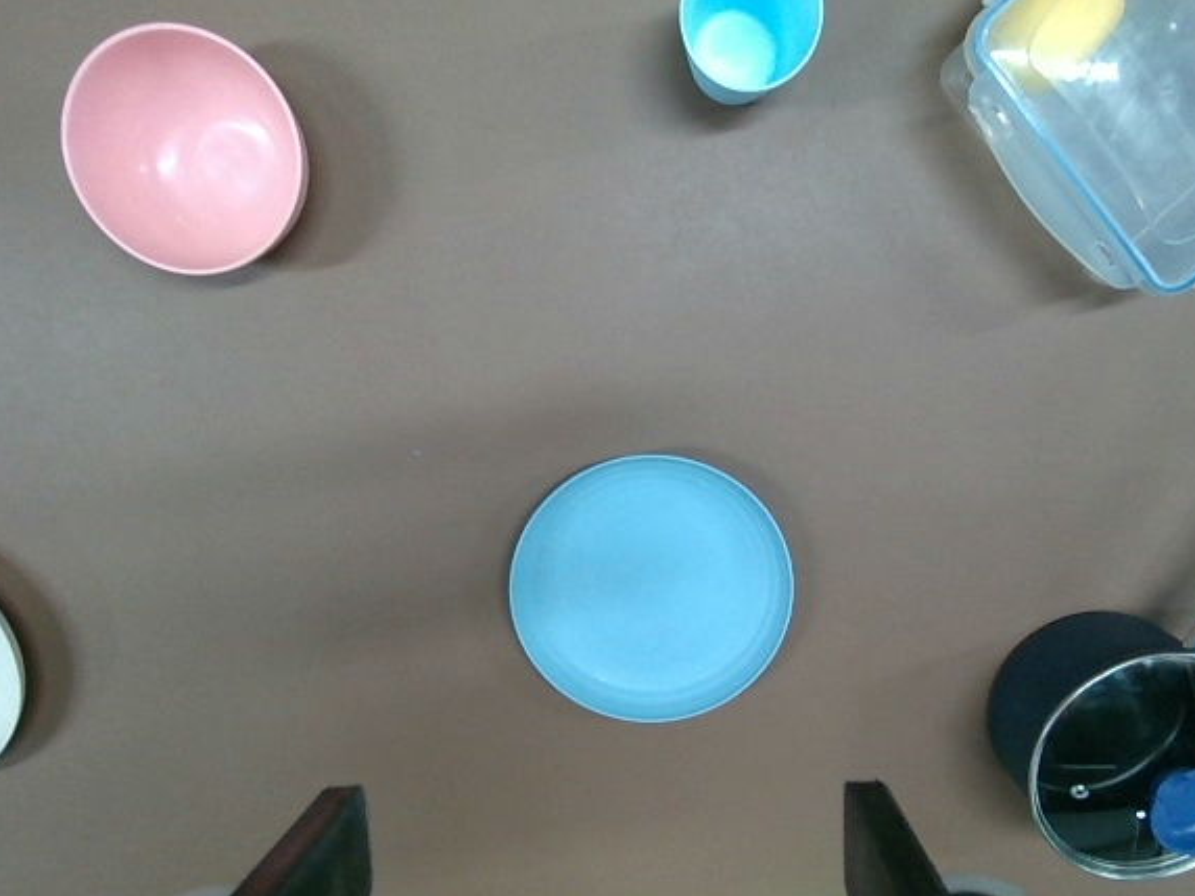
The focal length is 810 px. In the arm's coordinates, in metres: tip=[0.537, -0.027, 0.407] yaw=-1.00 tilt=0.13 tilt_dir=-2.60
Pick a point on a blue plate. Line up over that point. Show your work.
Blue plate: at (648, 590)
Where the gripper would land: (644, 443)
Offset right in the image: about 0.001 m
Offset up in the image: about -0.108 m
Image right, in the arm's axes = (cos(yaw), sin(yaw)) = (cos(-1.00), sin(-1.00)) = (0.540, -0.841)
Image up, in the arm's axes = (-sin(yaw), cos(yaw)) = (0.841, 0.540)
Move = offset right * image right + offset up * image up = 0.001 * (0.540, -0.841) + (-0.108) * (0.841, 0.540) = (-0.090, -0.059) m
New position = tip + move = (0.537, -0.027) + (-0.090, -0.059) = (0.447, -0.086) m
Distance to move = sqrt((-0.090)^2 + (-0.059)^2) = 0.108 m
Lined up before moving (within 0.02 m)? 0.108 >= 0.02, so no
